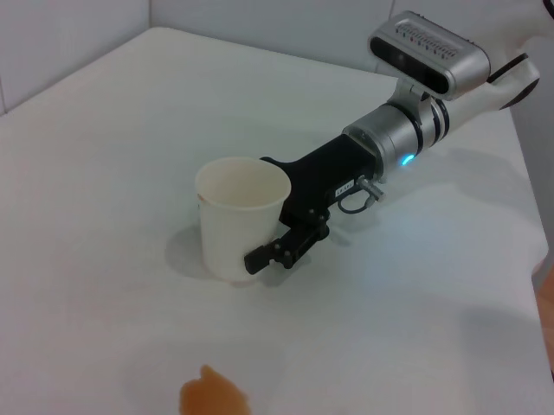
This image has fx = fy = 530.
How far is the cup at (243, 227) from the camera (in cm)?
42.3
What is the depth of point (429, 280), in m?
0.458
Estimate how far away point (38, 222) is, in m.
0.446
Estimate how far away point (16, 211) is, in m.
0.454
